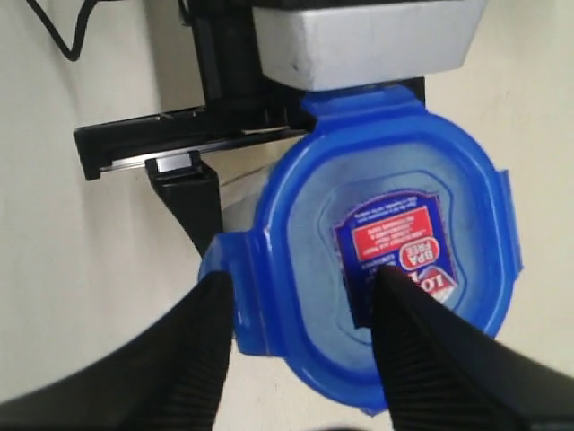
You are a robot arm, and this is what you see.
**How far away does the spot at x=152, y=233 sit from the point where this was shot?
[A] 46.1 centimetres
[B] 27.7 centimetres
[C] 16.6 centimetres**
B

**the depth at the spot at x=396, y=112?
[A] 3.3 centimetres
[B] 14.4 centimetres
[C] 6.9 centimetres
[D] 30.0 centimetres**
B

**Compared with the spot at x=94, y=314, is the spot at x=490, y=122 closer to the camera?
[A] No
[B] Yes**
A

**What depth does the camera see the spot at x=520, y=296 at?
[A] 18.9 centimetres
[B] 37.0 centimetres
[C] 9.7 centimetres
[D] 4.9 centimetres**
B

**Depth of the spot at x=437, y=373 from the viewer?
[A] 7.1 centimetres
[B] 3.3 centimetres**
A

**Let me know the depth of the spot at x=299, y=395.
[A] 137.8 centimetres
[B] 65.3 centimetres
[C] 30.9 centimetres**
C

